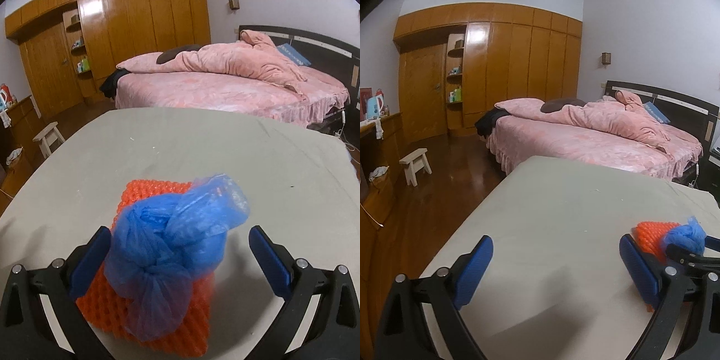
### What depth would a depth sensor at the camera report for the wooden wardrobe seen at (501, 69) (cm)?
about 237.9 cm

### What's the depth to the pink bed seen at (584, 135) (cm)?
about 87.5 cm

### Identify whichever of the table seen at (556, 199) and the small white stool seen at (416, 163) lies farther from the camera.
the small white stool

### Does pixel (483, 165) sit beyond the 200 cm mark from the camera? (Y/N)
N

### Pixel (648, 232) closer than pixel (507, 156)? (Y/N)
Y

